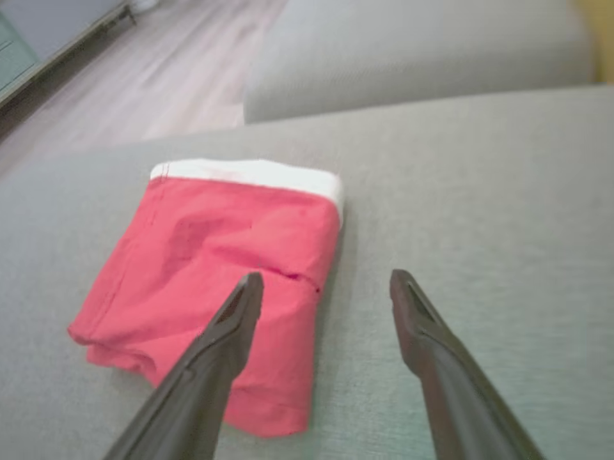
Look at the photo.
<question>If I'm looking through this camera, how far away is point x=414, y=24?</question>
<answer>about 50.8 cm</answer>
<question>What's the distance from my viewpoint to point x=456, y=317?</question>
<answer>about 17.4 cm</answer>
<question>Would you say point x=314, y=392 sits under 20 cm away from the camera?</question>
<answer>yes</answer>
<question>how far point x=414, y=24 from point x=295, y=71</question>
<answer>about 20.0 cm</answer>
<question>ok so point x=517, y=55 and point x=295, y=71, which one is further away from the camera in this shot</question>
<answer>point x=295, y=71</answer>
